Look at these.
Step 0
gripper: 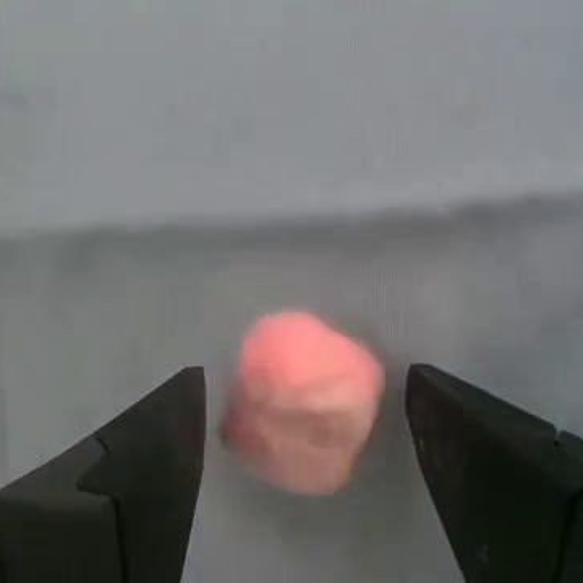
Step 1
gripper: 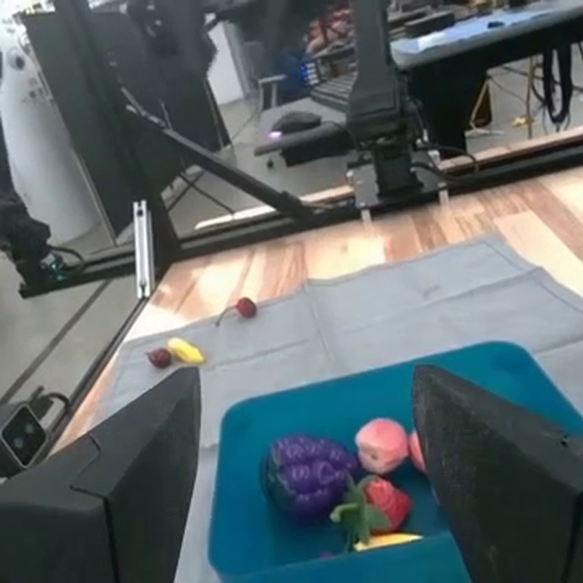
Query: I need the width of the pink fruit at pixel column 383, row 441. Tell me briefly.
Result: I'd put it at 31 millimetres.
